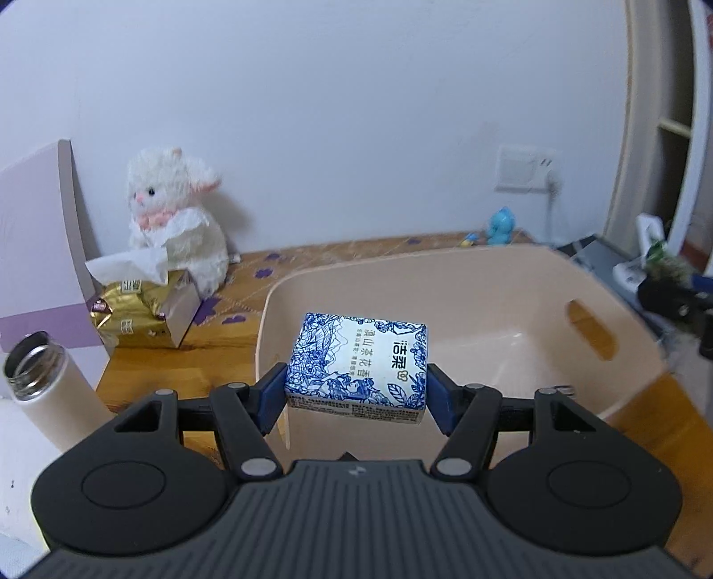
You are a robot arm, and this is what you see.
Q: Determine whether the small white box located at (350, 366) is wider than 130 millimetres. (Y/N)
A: N
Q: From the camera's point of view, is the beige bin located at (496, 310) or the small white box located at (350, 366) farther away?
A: beige bin
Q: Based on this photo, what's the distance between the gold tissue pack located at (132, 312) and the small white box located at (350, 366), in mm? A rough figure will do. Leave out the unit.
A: 353
